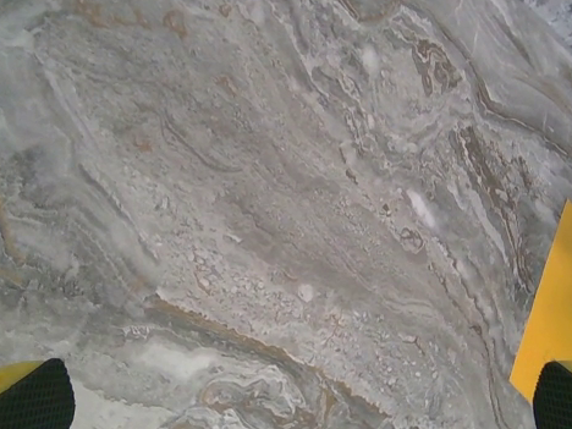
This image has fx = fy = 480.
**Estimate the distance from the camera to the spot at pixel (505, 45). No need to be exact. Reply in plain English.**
The photo places the spot at pixel (505, 45) at a depth of 43 cm.

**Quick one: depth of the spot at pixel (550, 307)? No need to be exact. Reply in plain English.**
The spot at pixel (550, 307) is at a depth of 40 cm.

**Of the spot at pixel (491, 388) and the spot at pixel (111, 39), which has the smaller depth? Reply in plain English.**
The spot at pixel (491, 388) and the spot at pixel (111, 39) differ in depth, and the closer of them is the spot at pixel (111, 39).

